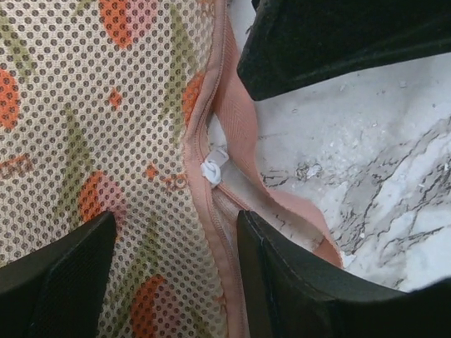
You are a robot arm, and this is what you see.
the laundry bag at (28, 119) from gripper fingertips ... 0.067 meters
